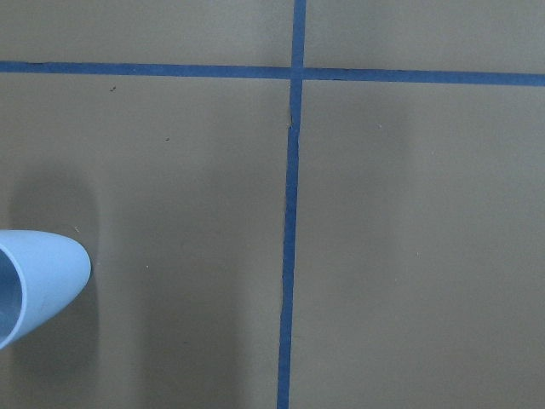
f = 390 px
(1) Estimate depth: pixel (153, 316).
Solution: Close to 34.4 cm.
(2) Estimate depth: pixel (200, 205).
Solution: Close to 34.1 cm.
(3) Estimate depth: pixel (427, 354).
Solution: Close to 33.5 cm.
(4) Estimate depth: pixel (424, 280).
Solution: Close to 33.5 cm.
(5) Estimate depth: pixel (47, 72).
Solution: Close to 34.4 cm.
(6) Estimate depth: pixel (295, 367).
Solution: Close to 34.0 cm.
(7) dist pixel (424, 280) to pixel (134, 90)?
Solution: About 29.7 cm apart.
